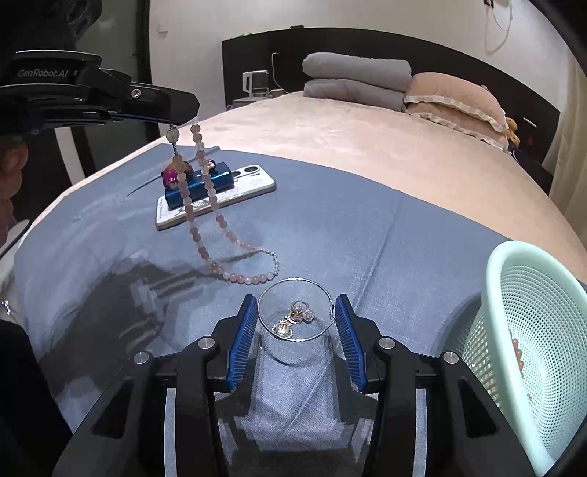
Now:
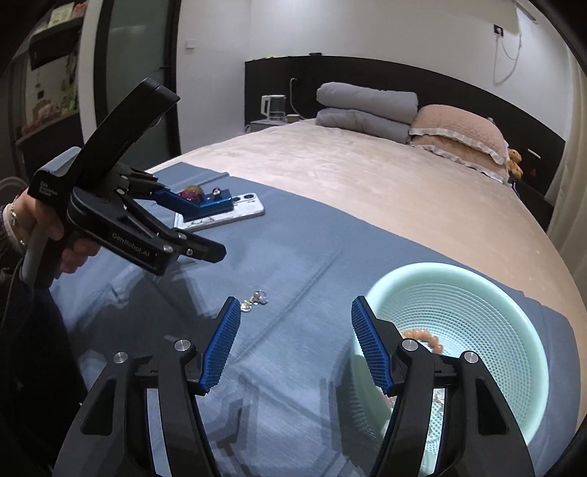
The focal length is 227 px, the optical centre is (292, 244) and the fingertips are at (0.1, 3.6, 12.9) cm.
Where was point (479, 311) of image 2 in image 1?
[550, 295]
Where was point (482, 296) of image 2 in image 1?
[554, 279]
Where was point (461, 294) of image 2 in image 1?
[539, 278]
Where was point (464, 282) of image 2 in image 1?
[542, 265]
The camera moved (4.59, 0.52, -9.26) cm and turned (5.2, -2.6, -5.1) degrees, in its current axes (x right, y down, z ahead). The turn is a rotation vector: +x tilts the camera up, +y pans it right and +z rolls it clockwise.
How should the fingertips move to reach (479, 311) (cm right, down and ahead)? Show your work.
Same point in image 1: (550, 295)
Lens distortion: too large to triangulate
Depth ≈ 17.5 cm
Right of the camera ≈ 20.4 cm
Down from the camera ≈ 7.3 cm
From the fingertips = (right, down, depth) - fingertips = (20.4, 7.3, 17.5) - (0.1, 3.6, 12.9) = (20.3, 3.7, 4.6) cm
Between the fingers? no
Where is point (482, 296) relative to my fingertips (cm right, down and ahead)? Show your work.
Same point in image 1: (554, 279)
Lens distortion: too large to triangulate
Depth ≈ 17.4 cm
Right of the camera ≈ 20.5 cm
Down from the camera ≈ 5.6 cm
From the fingertips = (right, down, depth) - fingertips = (20.5, 5.6, 17.4) - (0.1, 3.6, 12.9) = (20.4, 2.0, 4.5) cm
Between the fingers? no
